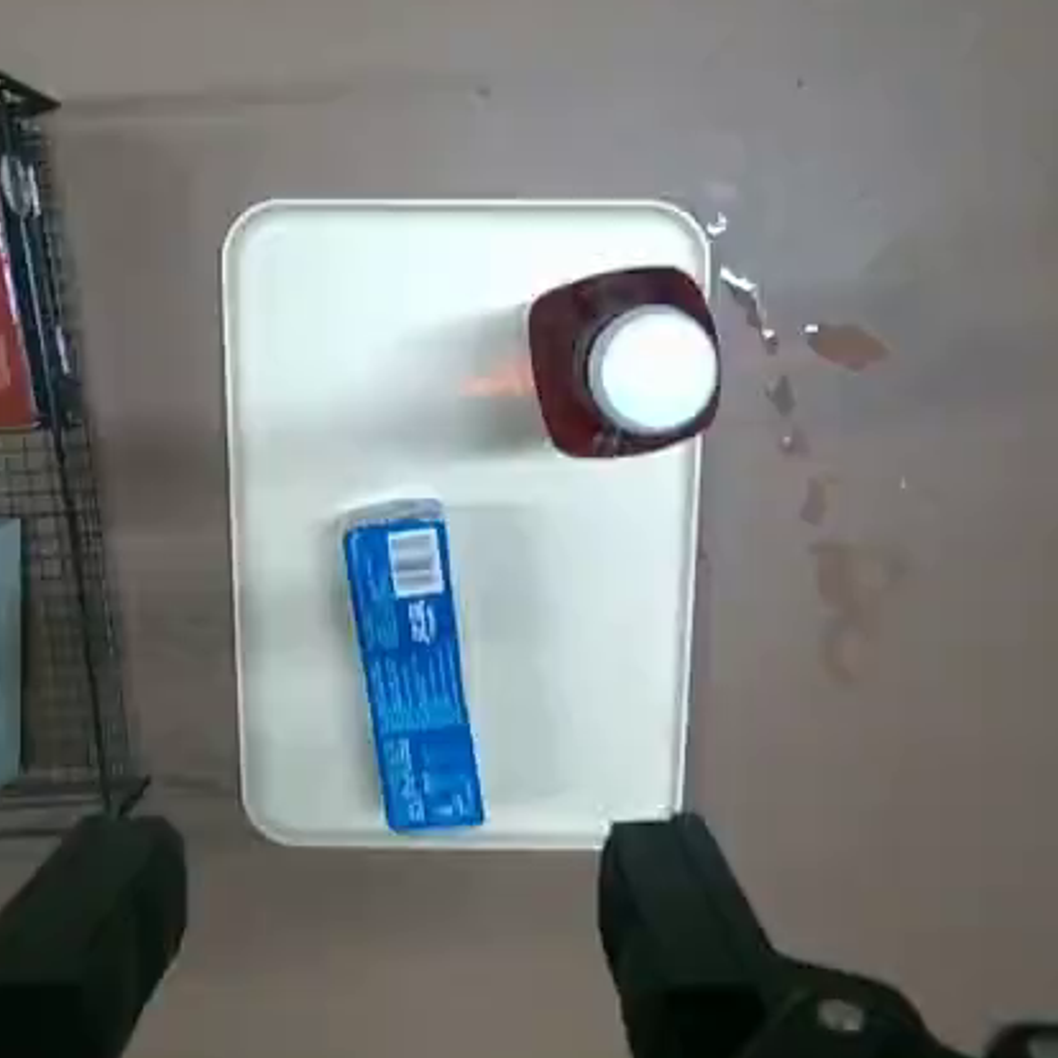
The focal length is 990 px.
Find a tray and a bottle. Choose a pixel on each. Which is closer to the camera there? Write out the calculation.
Tray: pixel (374, 313), depth ≈ 55.1 cm
Bottle: pixel (622, 341), depth ≈ 31.2 cm
Comparison: 31.2 < 55.1
Closer: bottle
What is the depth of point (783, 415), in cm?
56.1
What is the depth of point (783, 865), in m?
0.61
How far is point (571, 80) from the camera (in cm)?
52.8
